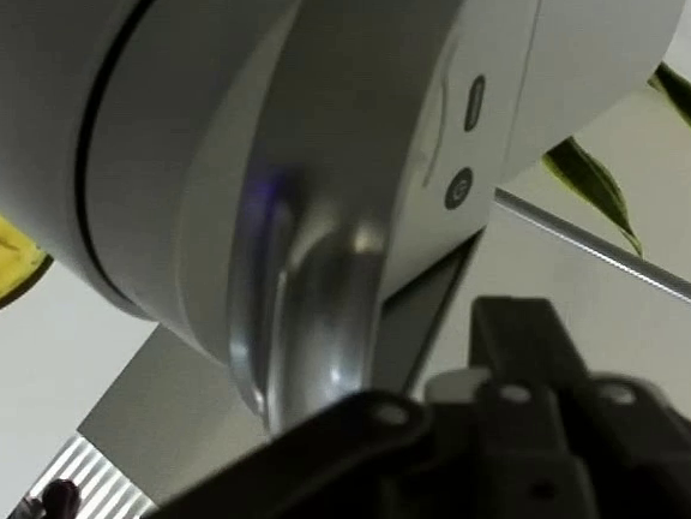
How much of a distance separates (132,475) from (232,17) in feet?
3.370

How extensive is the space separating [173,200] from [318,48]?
42mm

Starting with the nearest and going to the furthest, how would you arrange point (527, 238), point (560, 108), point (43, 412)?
point (560, 108)
point (43, 412)
point (527, 238)

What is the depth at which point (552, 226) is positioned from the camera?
76.7cm

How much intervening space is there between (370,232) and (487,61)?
109 mm

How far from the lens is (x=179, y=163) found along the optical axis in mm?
166

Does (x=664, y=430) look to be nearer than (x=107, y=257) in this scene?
Yes

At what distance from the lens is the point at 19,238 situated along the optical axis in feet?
1.387

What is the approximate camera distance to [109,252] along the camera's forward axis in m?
0.189

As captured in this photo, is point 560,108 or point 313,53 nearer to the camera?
point 313,53

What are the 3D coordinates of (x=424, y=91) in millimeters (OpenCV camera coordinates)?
(13, -27, 144)

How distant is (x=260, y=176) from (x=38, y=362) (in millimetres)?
504

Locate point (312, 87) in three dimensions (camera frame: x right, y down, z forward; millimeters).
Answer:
(-6, -29, 149)

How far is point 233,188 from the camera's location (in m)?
0.166

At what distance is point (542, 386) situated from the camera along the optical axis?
0.131 meters

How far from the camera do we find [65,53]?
0.180 m

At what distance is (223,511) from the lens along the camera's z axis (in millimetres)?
99

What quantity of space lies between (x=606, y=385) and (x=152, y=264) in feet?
0.311

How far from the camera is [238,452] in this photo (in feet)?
3.571

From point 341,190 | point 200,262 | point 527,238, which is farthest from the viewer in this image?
point 527,238

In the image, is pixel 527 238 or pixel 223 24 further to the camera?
pixel 527 238

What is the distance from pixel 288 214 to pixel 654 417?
0.215 ft

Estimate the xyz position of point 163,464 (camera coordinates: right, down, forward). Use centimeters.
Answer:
(-22.7, 25.5, 110.4)
